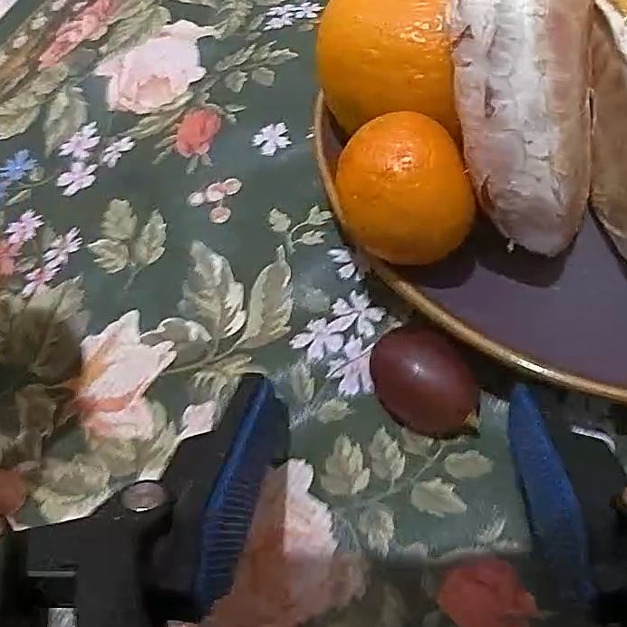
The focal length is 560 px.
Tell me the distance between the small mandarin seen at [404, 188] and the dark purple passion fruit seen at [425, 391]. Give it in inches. approx 1.7 inches
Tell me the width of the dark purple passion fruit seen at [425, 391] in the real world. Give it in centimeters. roughly 2.1 centimeters
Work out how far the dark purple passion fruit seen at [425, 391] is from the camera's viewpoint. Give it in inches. The camera is 4.5 inches from the dark purple passion fruit seen at [425, 391].
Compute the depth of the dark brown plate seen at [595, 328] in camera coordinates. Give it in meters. Roughly 0.124 meters.
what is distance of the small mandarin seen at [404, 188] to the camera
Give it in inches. About 4.4 inches from the camera.
